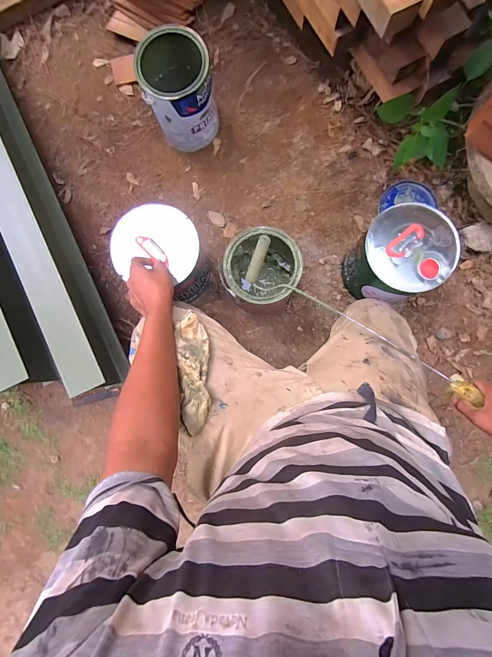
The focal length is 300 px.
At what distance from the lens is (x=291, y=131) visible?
0.840 m

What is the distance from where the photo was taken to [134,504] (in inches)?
10.66

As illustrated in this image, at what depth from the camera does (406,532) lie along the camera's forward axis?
23.6 centimetres

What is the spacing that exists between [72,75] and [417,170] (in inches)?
40.29

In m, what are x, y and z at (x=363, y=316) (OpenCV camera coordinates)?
(0.259, -0.027, 0.665)

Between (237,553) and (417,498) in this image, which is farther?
(417,498)

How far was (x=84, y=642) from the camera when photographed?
0.569 feet

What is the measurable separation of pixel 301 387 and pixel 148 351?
0.260 metres

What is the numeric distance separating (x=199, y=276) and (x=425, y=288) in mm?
486

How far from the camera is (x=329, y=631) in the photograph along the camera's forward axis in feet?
0.539

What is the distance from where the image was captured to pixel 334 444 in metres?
0.357

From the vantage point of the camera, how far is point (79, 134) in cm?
86.2

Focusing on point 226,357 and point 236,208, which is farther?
point 236,208

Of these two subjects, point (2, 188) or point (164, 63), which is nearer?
point (2, 188)

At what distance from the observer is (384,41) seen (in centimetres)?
67.9

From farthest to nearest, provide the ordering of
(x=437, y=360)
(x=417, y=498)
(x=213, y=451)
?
(x=437, y=360) → (x=213, y=451) → (x=417, y=498)

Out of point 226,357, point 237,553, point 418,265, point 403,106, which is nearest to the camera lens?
point 237,553

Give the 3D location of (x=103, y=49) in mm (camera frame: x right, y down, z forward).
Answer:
(-418, -819, 888)

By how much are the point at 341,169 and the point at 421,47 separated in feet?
0.907

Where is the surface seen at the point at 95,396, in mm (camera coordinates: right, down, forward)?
(-413, 186, 827)

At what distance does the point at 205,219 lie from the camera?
837 mm

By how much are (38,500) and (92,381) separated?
46.7 cm

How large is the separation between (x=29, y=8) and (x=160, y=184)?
645mm
